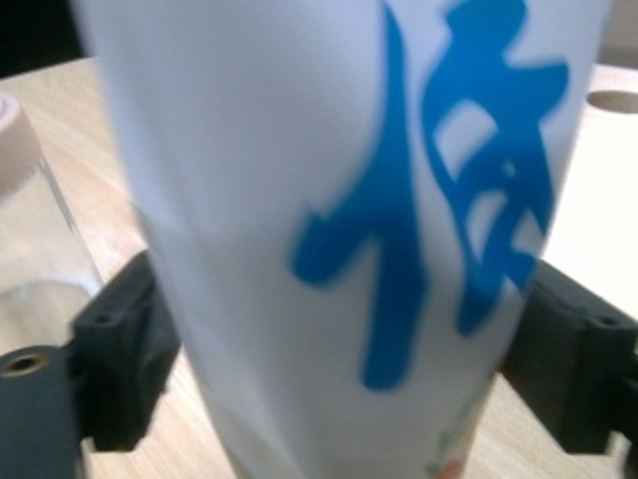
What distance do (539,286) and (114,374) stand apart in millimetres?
73

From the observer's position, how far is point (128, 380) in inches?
2.54

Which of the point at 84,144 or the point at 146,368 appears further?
the point at 84,144

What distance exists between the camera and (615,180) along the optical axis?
0.245 m

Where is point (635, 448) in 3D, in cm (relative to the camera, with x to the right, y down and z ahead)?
(4.6, 3.0, 6.6)

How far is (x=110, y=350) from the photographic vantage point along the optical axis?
0.206ft

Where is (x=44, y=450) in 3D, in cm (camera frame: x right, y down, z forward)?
(-3.0, 2.3, 4.4)

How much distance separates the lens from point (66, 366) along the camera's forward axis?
0.060m

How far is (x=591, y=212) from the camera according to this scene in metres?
0.224

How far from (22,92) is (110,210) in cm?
31.4

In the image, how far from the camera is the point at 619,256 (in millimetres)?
199

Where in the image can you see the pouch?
(347, 200)

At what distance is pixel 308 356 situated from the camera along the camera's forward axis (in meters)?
0.052

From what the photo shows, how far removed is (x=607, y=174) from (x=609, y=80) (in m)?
0.152

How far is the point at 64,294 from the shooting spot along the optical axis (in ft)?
0.641

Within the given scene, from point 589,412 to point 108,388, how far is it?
7.4 cm

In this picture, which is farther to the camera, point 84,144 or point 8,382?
point 84,144
